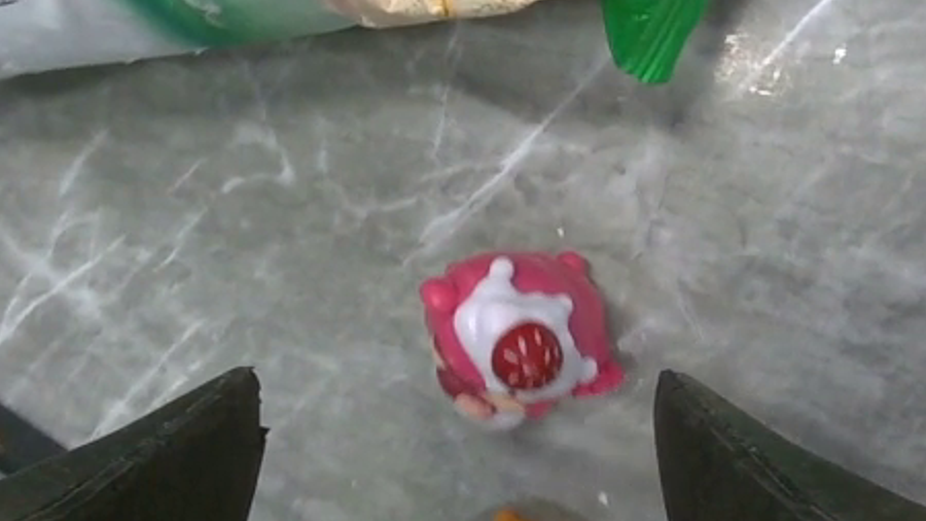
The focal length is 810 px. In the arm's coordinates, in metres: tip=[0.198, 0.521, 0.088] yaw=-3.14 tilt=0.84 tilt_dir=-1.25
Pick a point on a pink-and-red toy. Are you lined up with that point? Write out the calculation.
Pink-and-red toy: at (517, 340)
Going straight down, the gripper lands at: (474, 384)
Offset right in the image: about 0.010 m
Offset up in the image: about 0.010 m
Image right, in the arm's axes = (cos(yaw), sin(yaw)) = (cos(-3.14), sin(-3.14)) = (-1.000, -0.002)
Image up, in the arm's axes = (-sin(yaw), cos(yaw)) = (0.002, -1.000)
Move = offset right * image right + offset up * image up = 0.010 * (-1.000, -0.002) + 0.010 * (0.002, -1.000) = (-0.010, -0.010) m
Goal = tip + move = (0.198, 0.521) + (-0.010, -0.010) = (0.188, 0.511) m
Distance to move = sqrt((-0.010)^2 + (-0.010)^2) = 0.014 m
Lined up (within 0.02 m)? 0.014 < 0.02, so yes
